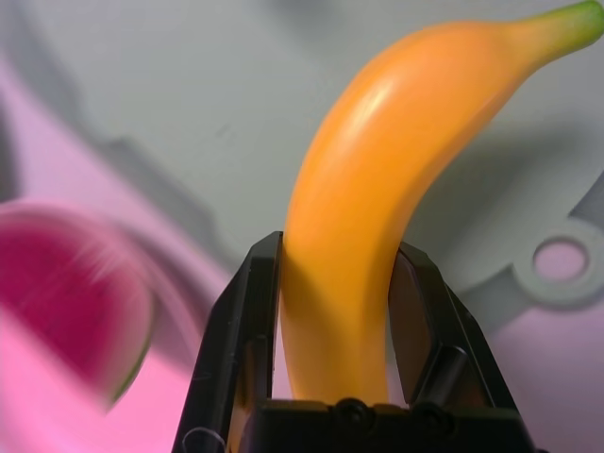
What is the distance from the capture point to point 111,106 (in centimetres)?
20.3

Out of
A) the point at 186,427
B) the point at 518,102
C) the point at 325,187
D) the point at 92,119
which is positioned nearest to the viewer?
the point at 186,427

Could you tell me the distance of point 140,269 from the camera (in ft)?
0.656

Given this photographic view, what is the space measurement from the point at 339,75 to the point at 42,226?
17.1 centimetres

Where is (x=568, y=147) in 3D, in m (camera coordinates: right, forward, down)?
(0.108, 0.149, -0.033)

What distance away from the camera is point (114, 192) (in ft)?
0.709

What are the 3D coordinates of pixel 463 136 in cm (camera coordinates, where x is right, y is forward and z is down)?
(4.2, 9.6, -2.4)

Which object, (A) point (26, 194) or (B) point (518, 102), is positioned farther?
(A) point (26, 194)

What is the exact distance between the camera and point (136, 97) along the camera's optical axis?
0.197 meters

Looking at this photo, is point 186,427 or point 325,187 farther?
point 325,187

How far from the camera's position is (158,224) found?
0.212 meters

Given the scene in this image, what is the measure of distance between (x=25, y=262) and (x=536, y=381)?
0.822ft

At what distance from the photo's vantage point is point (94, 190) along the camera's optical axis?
220mm

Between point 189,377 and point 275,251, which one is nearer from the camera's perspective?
point 275,251

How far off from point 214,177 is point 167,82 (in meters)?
0.054

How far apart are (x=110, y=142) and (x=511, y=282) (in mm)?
219

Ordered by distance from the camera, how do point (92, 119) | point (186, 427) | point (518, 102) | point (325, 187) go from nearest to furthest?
point (186, 427), point (325, 187), point (518, 102), point (92, 119)

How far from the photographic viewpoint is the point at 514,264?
0.532ft

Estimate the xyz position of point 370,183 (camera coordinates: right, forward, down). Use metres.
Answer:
(0.018, 0.099, -0.012)

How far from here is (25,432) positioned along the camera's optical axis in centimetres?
26.3

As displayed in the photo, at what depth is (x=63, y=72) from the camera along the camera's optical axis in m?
0.207

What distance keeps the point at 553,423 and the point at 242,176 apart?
7.55 inches
